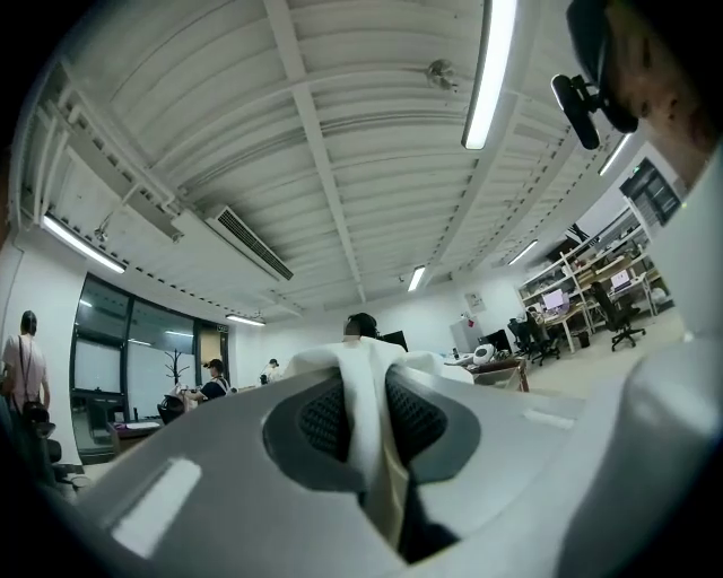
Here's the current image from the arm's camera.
Question: What distance is the spot at x=367, y=381 from the camera at? Give it in inches. Number only.
Answer: 3.7

Question: Report the depth value at the spot at x=377, y=399. Give it in inches. Number only.
Answer: 3.7

Question: If I'm looking through this camera, how far away is the spot at x=369, y=378? Give it in inches. Number only.
Answer: 3.7

Question: What's the range from the camera to the cloth at pixel x=365, y=378? Give it in inches. Number only.
Answer: 3.7

Question: Tell me the distance from the viewpoint to the spot at x=358, y=410. Give it in inches. Number only.
Answer: 3.4

Question: Determine whether the spot at x=351, y=413 is positioned at a distance of less than 2 in from the camera. Return a boolean.
Answer: False

Question: What's the distance to the spot at x=340, y=422 from the camera position? Give it in inches. Number only.
Answer: 3.6

